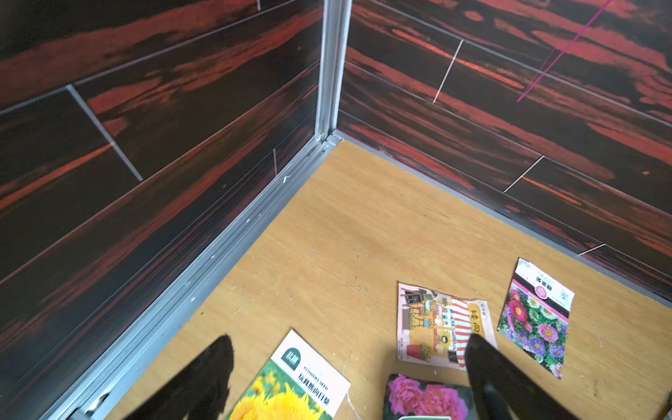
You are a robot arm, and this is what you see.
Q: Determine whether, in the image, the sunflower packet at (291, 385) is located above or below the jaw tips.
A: The sunflower packet at (291, 385) appears below the jaw tips in the image.
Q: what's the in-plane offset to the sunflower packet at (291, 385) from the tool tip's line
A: Shift 7.4 cm left and 26.1 cm down.
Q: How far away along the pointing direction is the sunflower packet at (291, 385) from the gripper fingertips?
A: 12.9 cm.
